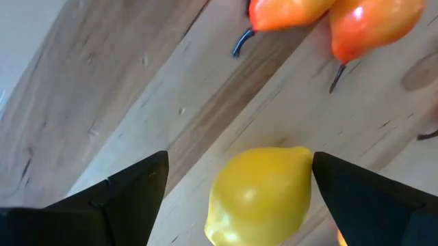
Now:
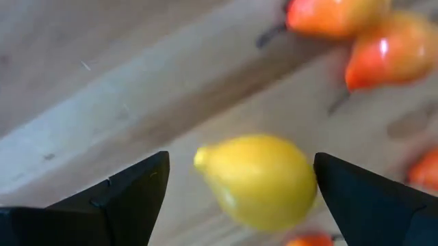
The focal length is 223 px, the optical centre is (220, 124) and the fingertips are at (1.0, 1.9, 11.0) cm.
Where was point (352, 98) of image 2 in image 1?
[347, 69]
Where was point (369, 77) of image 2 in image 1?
[356, 46]
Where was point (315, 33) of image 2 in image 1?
[281, 28]
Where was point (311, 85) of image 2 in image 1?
[302, 73]
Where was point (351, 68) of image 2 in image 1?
[335, 44]
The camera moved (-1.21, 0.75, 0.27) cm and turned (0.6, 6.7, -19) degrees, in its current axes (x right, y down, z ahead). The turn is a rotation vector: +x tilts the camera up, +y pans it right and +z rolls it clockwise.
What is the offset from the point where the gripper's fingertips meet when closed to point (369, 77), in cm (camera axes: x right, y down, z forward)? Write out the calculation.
Same point in image 1: (356, 46)
Lens distortion: small
Without the rotation = (356, 46) rotated by (-0.6, -6.7, 19) degrees = (338, 95)
Disparity in x = 338 − 369 = -31 px
Pixels from centre = 338 − 220 = 118 px
Depth = (focal length × move right − pixels from centre × move ahead) / disparity = (223 × (-1.21) − 118 × 0.27) / (-31) = (-269.83 − 31.86) / (-31) = -301.69 / (-31) = 9.7 cm
Right of the camera = (x − centre x) × depth / focal length = (369 − 220) × 9.7 / 223 = 6.5 cm
Down from the camera = (y − centre y) × depth / focal length = (77 − 124) × 9.7 / 223 = -2.0 cm
From the fingertips = (right, down, depth) − fingertips = (6.5, -2.0, 9.7) − (1.0, 1.9, 11.0) = (5.5, -3.9, -1.3) cm
Is that point where the fingertips would close? no
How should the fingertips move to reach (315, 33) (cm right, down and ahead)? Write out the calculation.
Same point in image 1: (281, 28)
Lens distortion: small
Without the rotation = (281, 28) rotated by (-0.6, -6.7, 19) degrees = (280, 54)
Disparity in x = 280 − 315 = -35 px
Pixels from centre = 280 − 220 = 60 px
Depth = (focal length × move right − pixels from centre × move ahead) / disparity = (223 × (-1.21) − 60 × 0.27) / (-35) = (-269.83 − 16.2) / (-35) = -286.03 / (-35) = 8.2 cm
Right of the camera = (x − centre x) × depth / focal length = (315 − 220) × 8.2 / 223 = 3.5 cm
Down from the camera = (y − centre y) × depth / focal length = (33 − 124) × 8.2 / 223 = -3.3 cm
From the fingertips = (right, down, depth) − fingertips = (3.5, -3.3, 8.2) − (1.0, 1.9, 11.0) = (2.5, -5.2, -2.8) cm
Is that point where the fingertips would close? no
